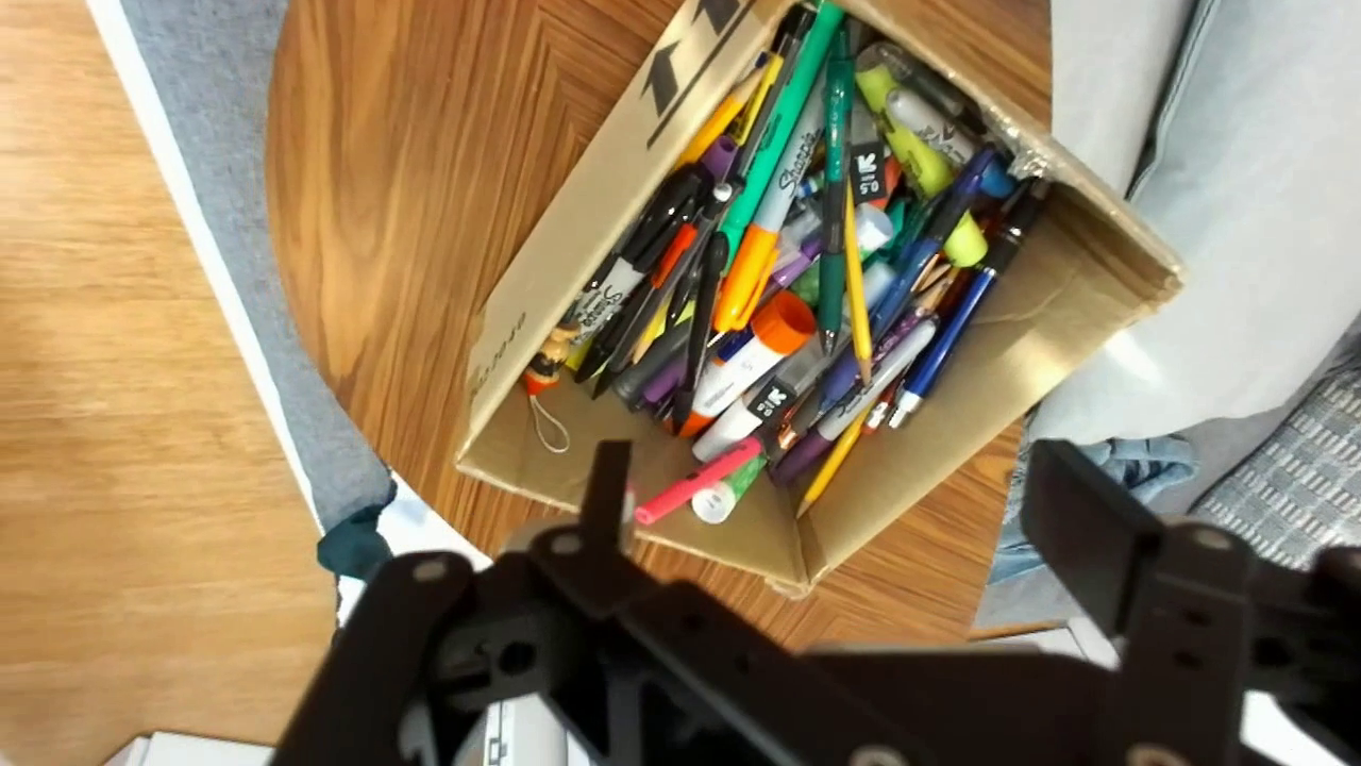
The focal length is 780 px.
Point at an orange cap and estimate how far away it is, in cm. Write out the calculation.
Position in the image: (782, 322)
Edge pixels: (763, 344), (804, 303)
Span in pixels = sqrt((804 - 763)**2 + (344 - 303)**2) = 58 px
True span ~ 2.8 cm
Depth = focal length * true span / span in pixels = 780 * 2.8 / 58 = 37.7 cm
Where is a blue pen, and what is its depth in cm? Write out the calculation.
Position in the image: (961, 193)
Edge pixels: (871, 331), (990, 146)
Span in pixels = sqrt((990 - 871)**2 + (331 - 146)**2) = 220 px
True span ~ 9.5 cm
Depth = focal length * true span / span in pixels = 780 * 9.5 / 220 = 33.7 cm
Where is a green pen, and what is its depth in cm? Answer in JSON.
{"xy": [838, 65], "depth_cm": 30.0}
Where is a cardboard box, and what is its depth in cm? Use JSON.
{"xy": [1089, 280], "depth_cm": 34.1}
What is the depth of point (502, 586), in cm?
11.4
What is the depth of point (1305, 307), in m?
0.842
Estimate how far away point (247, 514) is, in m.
1.796
